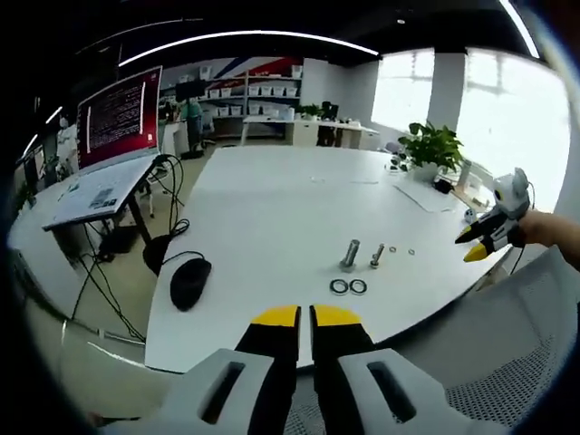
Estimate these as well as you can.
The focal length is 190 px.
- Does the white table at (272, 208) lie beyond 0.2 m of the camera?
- yep
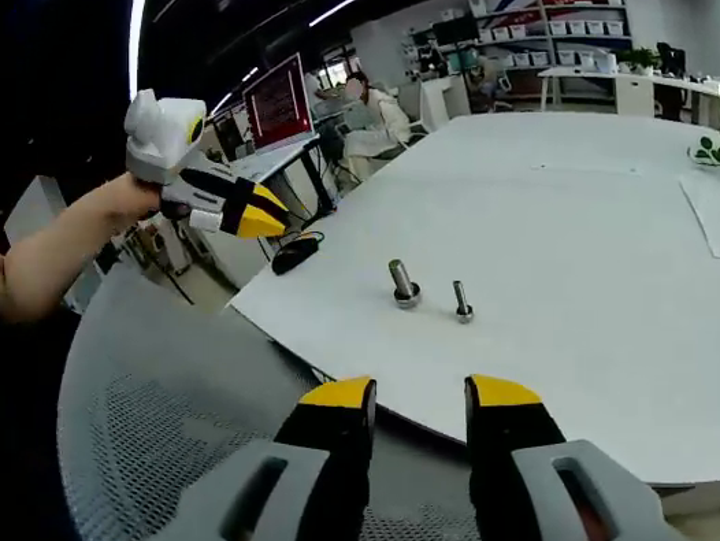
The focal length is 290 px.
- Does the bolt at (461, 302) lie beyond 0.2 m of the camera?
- yep
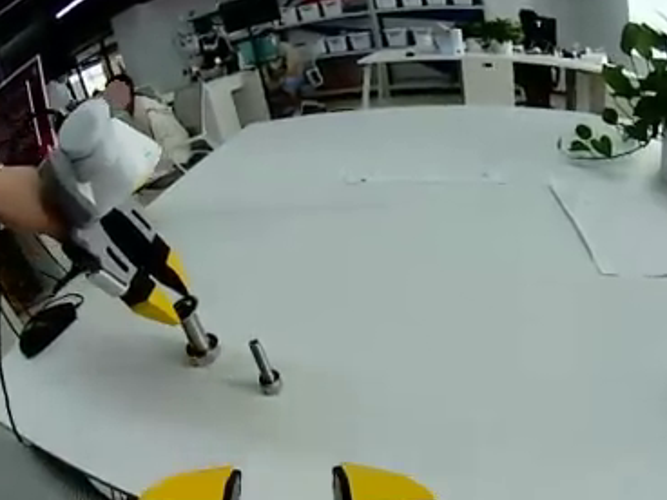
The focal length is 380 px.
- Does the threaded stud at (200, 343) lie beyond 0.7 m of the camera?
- nope
